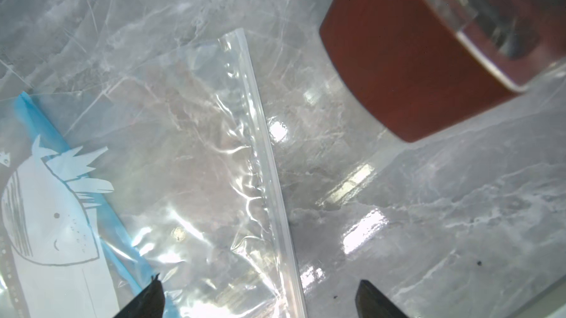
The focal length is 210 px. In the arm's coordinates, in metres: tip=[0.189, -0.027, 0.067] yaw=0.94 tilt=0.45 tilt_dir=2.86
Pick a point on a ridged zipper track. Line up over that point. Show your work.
Ridged zipper track: pixel (272, 169)
Where the gripper would land: (274, 243)
Error right in the picture ≈ -0.003 m
Error up in the picture ≈ 0.050 m
Picture right, in the arm's axes = (cos(yaw), sin(yaw)) = (cos(0.94), sin(0.94)) = (0.590, 0.808)
Picture up, in the arm's axes = (-sin(yaw), cos(yaw)) = (-0.808, 0.590)
Move = error right × picture right + error up × picture up = -0.003 × (0.590, 0.808) + 0.050 × (-0.808, 0.590) = (-0.042, 0.027) m
Goal = tip + move = (0.189, -0.027) + (-0.042, 0.027) = (0.147, 0.000) m
Distance to move = √((-0.042)² + 0.027²) = 0.050 m
Lined up already (within 0.02 m)? 0.050 ≥ 0.02, so no
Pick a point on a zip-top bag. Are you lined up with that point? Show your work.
Zip-top bag: pixel (209, 169)
Where the gripper would land: (274, 243)
Error right in the picture ≈ -0.050 m
Error up in the picture ≈ 0.049 m
Picture right, in the arm's axes = (cos(yaw), sin(yaw)) = (cos(0.94), sin(0.94)) = (0.590, 0.808)
Picture up, in the arm's axes = (-sin(yaw), cos(yaw)) = (-0.808, 0.590)
Move = error right × picture right + error up × picture up = -0.050 × (0.590, 0.808) + 0.049 × (-0.808, 0.590) = (-0.069, -0.011) m
Goal = tip + move = (0.189, -0.027) + (-0.069, -0.011) = (0.120, -0.038) m
Distance to move = √((-0.069)² + (-0.011)²) = 0.070 m
Lined up (within 0.02 m)? 0.070 ≥ 0.02, so no
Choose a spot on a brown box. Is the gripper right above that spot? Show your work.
Brown box: pixel (406, 68)
Where the gripper would land: (274, 243)
Error right in the picture ≈ 0.063 m
Error up in the picture ≈ 0.095 m
Picture right, in the arm's axes = (cos(yaw), sin(yaw)) = (cos(0.94), sin(0.94)) = (0.590, 0.808)
Picture up, in the arm's axes = (-sin(yaw), cos(yaw)) = (-0.808, 0.590)
Move = error right × picture right + error up × picture up = 0.063 × (0.590, 0.808) + 0.095 × (-0.808, 0.590) = (-0.040, 0.107) m
Goal = tip + move = (0.189, -0.027) + (-0.040, 0.107) = (0.149, 0.080) m
Distance to move = √((-0.040)² + 0.107²) = 0.114 m
Lined up (within 0.02 m)? 0.114 ≥ 0.02, so no
